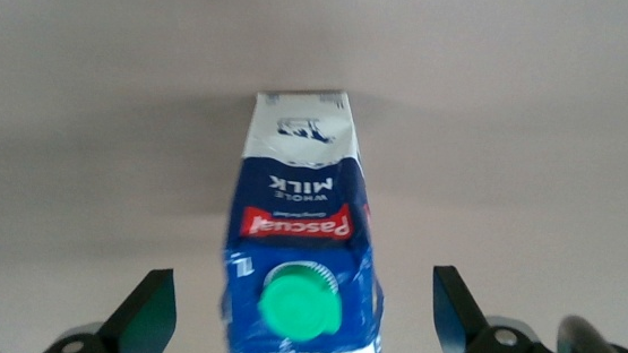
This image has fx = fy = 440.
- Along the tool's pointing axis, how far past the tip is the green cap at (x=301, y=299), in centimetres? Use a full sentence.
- The forward offset of the green cap at (x=301, y=299) from the gripper's fingertips along the gripper's pointing direction is 2.2 cm.
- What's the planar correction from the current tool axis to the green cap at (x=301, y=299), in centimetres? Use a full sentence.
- The sideways and vertical offset from the gripper's axis to the green cap at (x=301, y=299) is 0.3 cm left and 2.3 cm down.
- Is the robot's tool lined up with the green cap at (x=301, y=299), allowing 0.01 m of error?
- No
